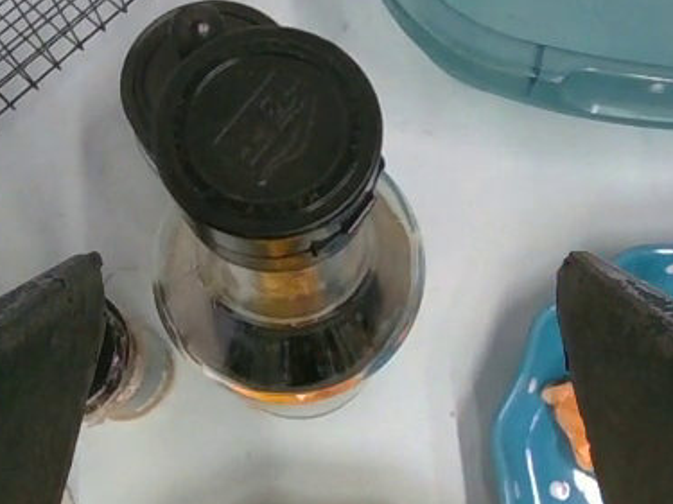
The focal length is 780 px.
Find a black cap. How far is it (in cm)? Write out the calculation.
Position in the image: (271, 126)
Edge pixels: (153, 144), (379, 144)
Size in pixels = 379 − 153 = 226 px
Actual size ≈ 3.1 cm
Distance from the camera = focal length × actual size / size in pixels = 780 × 3.1 / 226 = 10.7 cm
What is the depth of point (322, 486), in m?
0.321
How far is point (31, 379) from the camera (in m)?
0.113
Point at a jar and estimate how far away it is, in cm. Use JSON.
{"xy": [286, 286], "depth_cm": 13.2}
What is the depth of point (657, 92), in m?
0.298
